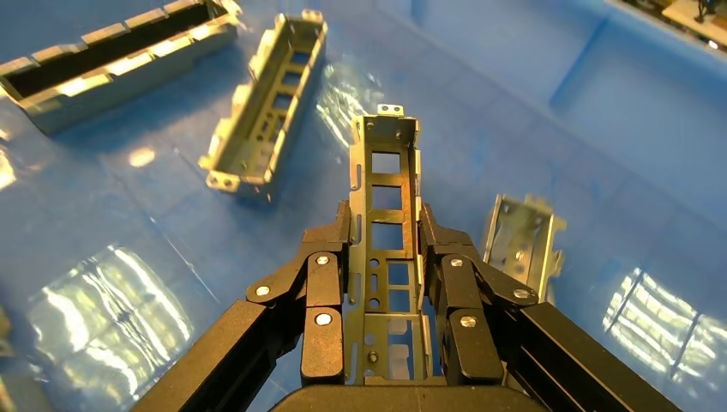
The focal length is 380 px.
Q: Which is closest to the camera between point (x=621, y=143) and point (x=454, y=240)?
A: point (x=454, y=240)
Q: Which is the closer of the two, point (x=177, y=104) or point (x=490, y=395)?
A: point (x=490, y=395)
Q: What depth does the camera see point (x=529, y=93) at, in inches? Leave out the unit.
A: 12.7
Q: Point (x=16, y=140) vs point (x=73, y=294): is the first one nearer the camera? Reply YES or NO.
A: NO
